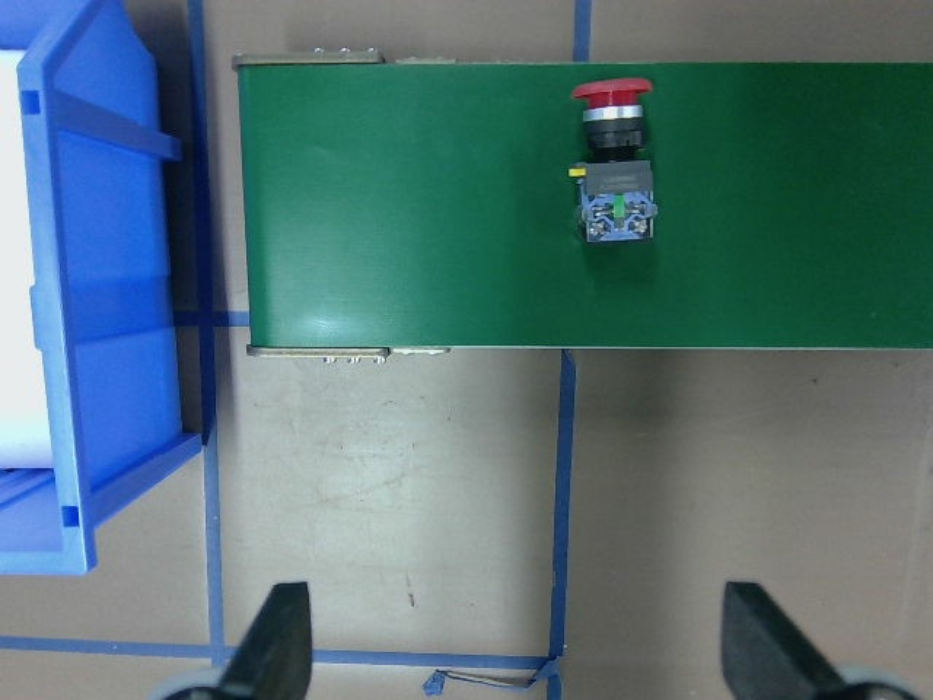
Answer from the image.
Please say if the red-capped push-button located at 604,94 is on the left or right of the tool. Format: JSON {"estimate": "right"}
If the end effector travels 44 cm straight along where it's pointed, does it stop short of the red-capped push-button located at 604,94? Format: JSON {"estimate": false}
